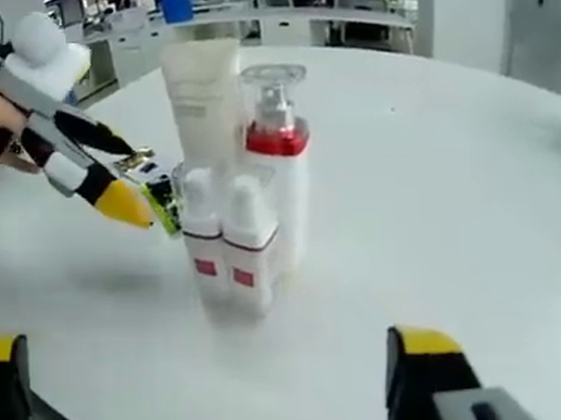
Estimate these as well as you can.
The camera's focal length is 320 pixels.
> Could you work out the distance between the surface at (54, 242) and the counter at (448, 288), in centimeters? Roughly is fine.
41 centimeters
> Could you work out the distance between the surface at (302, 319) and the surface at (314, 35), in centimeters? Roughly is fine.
245 centimeters
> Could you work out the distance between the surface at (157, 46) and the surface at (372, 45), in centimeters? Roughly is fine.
200 centimeters
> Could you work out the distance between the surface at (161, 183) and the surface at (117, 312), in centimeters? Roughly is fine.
19 centimeters
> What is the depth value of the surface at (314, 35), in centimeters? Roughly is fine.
219 centimeters
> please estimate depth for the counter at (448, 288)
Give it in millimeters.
245 millimeters
